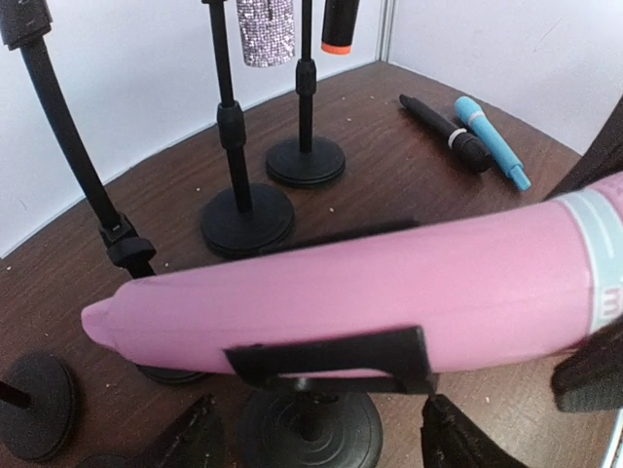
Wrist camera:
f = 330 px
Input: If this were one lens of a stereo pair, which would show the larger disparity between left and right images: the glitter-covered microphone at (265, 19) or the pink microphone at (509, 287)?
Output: the pink microphone
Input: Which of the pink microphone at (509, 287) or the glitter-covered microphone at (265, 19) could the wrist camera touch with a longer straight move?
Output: the glitter-covered microphone
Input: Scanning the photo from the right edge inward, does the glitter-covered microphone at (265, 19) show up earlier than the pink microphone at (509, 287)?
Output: no
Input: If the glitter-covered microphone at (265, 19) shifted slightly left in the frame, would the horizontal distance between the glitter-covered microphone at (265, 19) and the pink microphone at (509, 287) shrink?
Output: no
